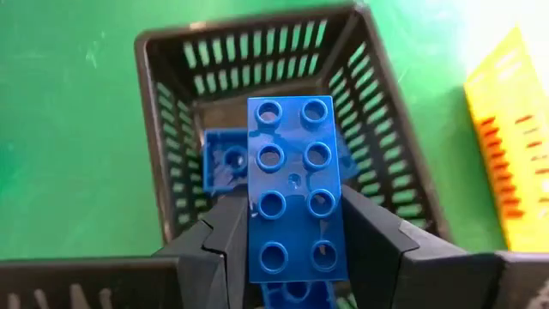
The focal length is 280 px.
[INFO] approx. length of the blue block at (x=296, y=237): 6.2cm
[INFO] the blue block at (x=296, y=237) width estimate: 3.1cm
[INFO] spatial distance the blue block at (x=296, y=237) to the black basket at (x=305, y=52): 10.5cm
